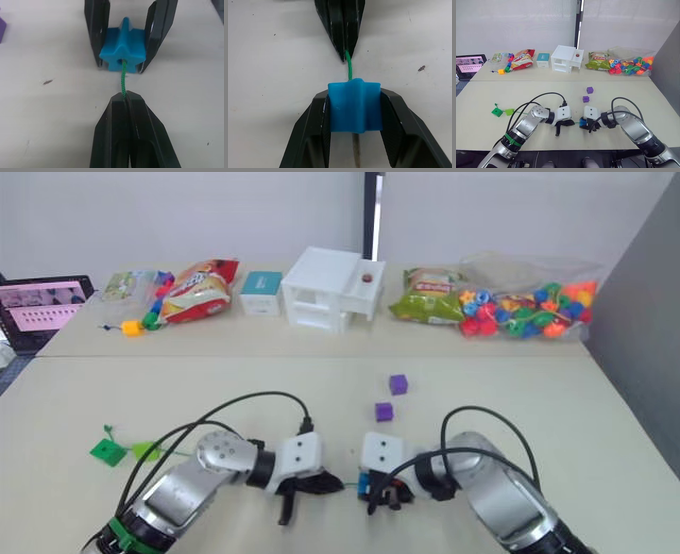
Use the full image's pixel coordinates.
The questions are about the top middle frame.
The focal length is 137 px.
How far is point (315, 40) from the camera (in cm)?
11.3
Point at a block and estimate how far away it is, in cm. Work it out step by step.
Location: (355, 106)
Edges: (354, 79), (356, 133)
Apparent size = √((356 - 354)² + (133 - 79)²) = 54 px
True size ≈ 3.0 cm
Distance from the camera = focal length × true size / apparent size = 137 × 3.0 / 54 = 7.6 cm
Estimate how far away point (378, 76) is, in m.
0.11
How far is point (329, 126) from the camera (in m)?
0.08
